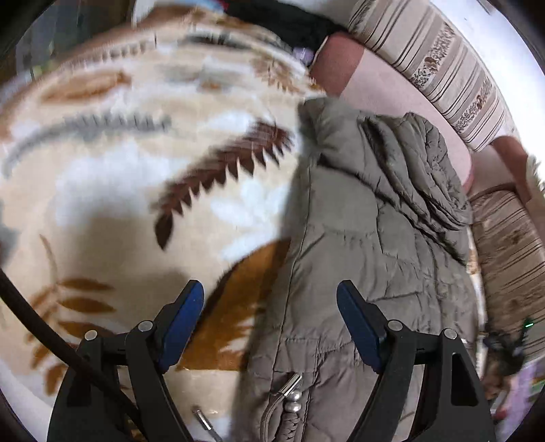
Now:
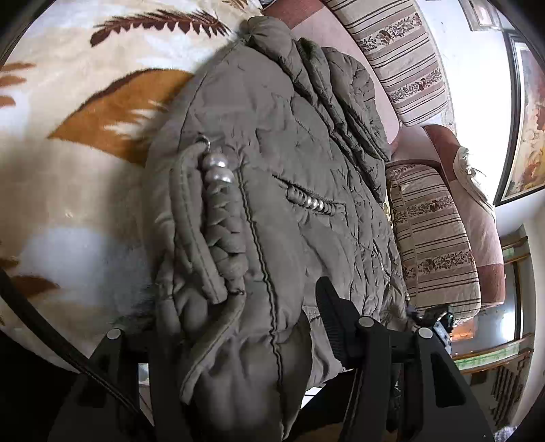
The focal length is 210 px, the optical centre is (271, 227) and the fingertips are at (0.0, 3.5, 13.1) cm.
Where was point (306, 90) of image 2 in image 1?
[388, 196]
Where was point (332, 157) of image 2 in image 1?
[419, 269]
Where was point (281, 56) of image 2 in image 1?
[358, 172]
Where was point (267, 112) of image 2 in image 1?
[359, 277]
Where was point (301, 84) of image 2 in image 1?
[382, 193]
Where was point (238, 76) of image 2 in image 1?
[327, 258]
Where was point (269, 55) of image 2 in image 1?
[345, 170]
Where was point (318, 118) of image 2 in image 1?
[403, 221]
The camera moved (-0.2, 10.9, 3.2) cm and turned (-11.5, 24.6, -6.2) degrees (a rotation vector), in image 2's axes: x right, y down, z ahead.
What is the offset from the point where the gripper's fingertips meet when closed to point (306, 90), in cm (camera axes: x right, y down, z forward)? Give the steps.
Same point in image 1: (388, 196)
Lens distortion: too large to triangulate
Depth ≈ 24.8 cm
Right of the camera ≈ 5.0 cm
Down from the camera ≈ -19.3 cm
From the fingertips = (right, down, depth) - fingertips = (5.0, -19.3, 24.8) - (0.0, 3.5, 13.1) = (5.0, -22.8, 11.7) cm
Between the fingers? no
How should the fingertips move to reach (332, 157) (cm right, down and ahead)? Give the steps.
Same point in image 1: (419, 269)
Lens distortion: too large to triangulate
Depth ≈ 26.4 cm
Right of the camera ≈ 8.3 cm
Down from the camera ≈ -9.4 cm
From the fingertips = (right, down, depth) - fingertips = (8.3, -9.4, 26.4) - (0.0, 3.5, 13.1) = (8.3, -12.9, 13.3) cm
Between the fingers? no
